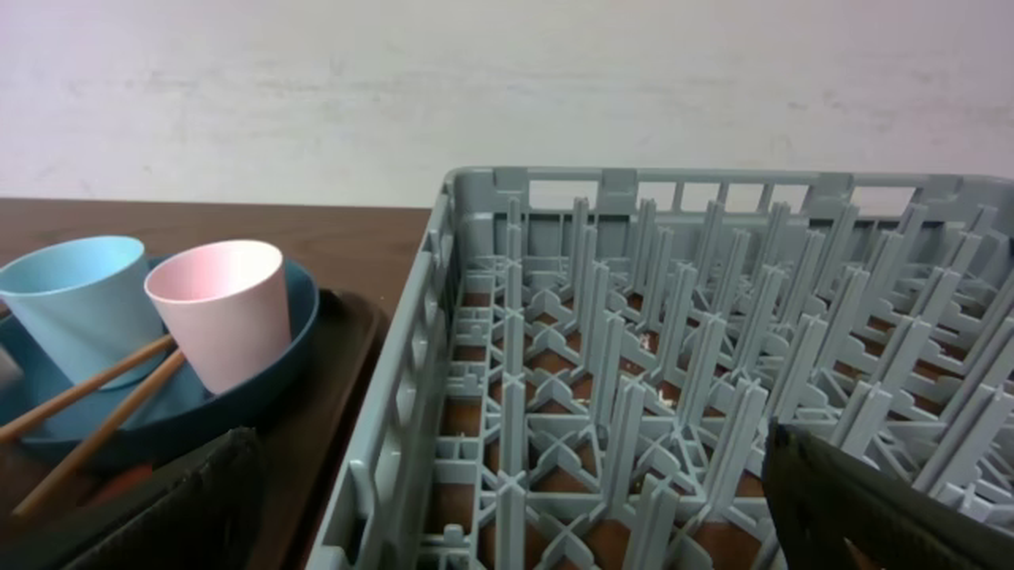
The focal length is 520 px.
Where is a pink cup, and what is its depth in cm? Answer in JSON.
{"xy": [230, 314], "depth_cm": 28.9}
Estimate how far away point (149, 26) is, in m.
0.530
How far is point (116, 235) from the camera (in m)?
0.548
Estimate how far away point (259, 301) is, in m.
0.297
